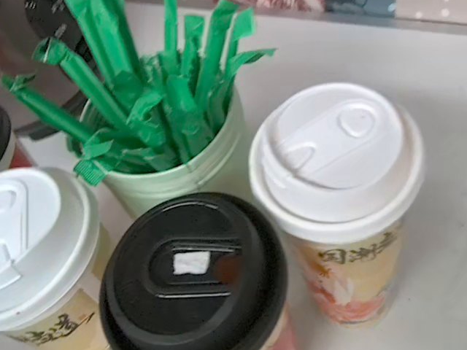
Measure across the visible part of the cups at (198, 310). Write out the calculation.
Actual size ≈ 8.6 cm
Edge pixels: (101, 325), (286, 298)
Size in the image = √((286 - 101)² + (325 - 298)²) = 187 px
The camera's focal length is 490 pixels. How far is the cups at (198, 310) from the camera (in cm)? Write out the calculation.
Distance from the camera = focal length · actual size / size in the image = 490 · 8.6 / 187 = 22.5 cm
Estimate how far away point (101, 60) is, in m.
0.33
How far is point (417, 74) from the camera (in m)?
0.50
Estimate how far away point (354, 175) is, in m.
0.23
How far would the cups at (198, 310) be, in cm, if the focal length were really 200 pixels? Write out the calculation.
Distance from the camera = focal length · actual size / size in the image = 200 · 8.6 / 187 = 9.2 cm
